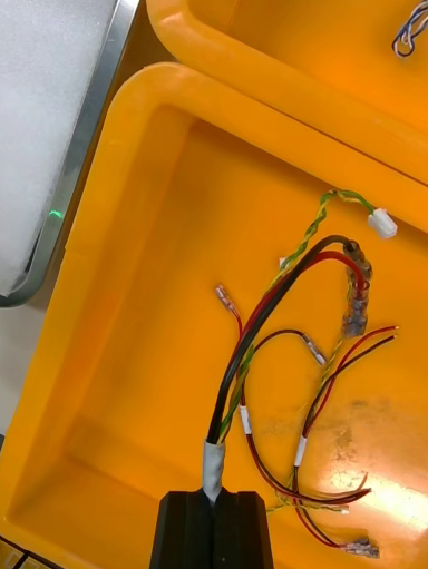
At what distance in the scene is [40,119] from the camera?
0.246 m

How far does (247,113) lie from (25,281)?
164mm

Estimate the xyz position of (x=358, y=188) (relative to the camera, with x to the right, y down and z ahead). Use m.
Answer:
(0.056, -0.037, 0.171)

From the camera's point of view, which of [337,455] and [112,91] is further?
[337,455]

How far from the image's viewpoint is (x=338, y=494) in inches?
11.84

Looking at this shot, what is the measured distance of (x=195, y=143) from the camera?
0.791 ft

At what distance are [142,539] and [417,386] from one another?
21.5cm

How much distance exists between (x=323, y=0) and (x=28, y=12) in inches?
5.90

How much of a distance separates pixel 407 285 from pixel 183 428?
17.5 centimetres

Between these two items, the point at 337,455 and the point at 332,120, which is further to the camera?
the point at 337,455

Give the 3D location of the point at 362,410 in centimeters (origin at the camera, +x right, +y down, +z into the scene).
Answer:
(9.3, 7.9, 27.4)

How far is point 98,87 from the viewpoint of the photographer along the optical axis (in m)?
0.213

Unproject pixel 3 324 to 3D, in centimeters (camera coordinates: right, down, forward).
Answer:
(-14.9, 2.8, 31.0)

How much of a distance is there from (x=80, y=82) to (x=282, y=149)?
12.9 centimetres

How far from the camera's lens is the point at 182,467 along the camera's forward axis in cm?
31.9

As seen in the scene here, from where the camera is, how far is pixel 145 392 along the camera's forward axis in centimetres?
30.2

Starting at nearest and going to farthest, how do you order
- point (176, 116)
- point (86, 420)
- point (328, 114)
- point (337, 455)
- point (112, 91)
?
point (328, 114) < point (176, 116) < point (112, 91) < point (337, 455) < point (86, 420)

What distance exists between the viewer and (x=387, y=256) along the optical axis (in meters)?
0.240

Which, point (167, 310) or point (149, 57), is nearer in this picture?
point (149, 57)

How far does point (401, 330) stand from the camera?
0.829 feet

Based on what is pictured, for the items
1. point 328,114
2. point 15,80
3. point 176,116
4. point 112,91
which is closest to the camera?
point 328,114

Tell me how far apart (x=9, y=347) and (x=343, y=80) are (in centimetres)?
27.6

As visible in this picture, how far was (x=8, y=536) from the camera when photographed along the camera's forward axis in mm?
280
